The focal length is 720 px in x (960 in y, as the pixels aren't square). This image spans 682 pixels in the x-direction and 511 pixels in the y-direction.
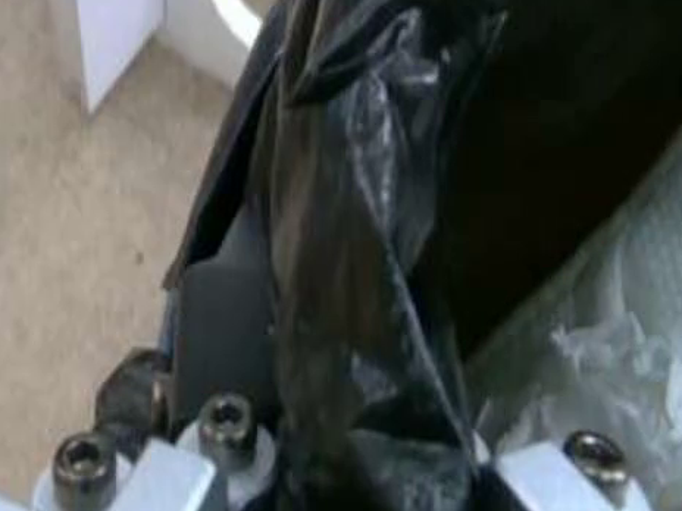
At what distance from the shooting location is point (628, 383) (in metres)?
0.238

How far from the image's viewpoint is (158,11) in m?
0.598

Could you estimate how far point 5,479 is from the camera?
462 mm

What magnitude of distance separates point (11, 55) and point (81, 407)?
0.259 meters

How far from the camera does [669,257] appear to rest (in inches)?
9.17

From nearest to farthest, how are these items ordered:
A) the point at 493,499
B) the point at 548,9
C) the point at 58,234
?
the point at 493,499
the point at 548,9
the point at 58,234

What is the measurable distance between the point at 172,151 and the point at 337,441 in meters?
0.526

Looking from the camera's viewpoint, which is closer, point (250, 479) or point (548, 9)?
point (250, 479)

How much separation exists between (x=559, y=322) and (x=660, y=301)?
3.0 centimetres

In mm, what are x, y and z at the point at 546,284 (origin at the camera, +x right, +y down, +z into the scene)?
(66, 7, 255)

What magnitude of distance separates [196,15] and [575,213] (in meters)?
0.426

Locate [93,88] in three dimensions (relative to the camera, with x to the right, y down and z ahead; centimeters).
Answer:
(-19.5, -9.9, 54.9)

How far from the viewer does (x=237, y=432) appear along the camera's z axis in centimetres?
10.1

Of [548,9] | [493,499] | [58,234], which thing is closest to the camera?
[493,499]

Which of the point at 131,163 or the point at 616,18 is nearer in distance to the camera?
the point at 616,18

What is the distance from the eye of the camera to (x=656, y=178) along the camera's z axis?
0.765 ft

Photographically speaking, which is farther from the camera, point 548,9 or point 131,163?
point 131,163

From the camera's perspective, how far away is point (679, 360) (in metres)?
0.232

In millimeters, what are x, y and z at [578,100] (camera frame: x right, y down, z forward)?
(64, -32, 213)

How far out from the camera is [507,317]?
256 mm

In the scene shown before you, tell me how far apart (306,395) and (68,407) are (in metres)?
0.446

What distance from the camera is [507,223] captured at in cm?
23.6
